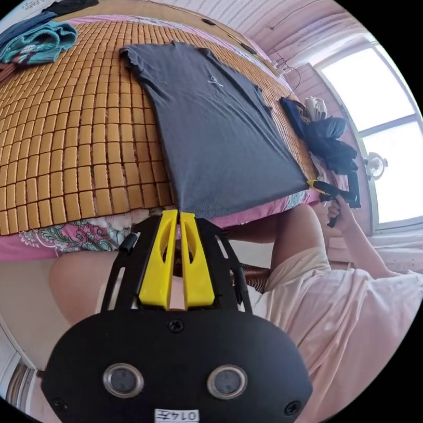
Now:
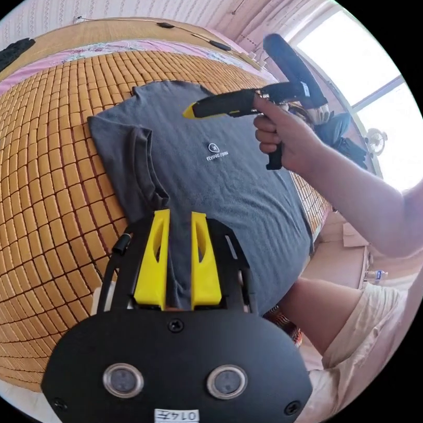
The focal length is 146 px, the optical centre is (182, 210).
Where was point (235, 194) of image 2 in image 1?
[226, 110]
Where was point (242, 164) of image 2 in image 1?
[236, 102]
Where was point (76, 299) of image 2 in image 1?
[91, 109]
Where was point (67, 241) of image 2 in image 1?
[107, 83]
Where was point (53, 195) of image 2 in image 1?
[109, 66]
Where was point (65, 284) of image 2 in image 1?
[90, 100]
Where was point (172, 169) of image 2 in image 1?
[187, 80]
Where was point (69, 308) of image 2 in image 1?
[80, 113]
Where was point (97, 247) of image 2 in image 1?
[126, 89]
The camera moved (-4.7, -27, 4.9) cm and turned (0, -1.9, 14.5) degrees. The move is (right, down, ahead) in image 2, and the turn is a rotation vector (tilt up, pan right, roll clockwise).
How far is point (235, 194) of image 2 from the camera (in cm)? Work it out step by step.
Match in image 1: (226, 110)
Lens distortion: too large to triangulate
Depth by eye ≈ 28.8 cm
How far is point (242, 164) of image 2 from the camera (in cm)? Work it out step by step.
Match in image 1: (236, 102)
Lens distortion: too large to triangulate
Depth by eye ≈ 31.5 cm
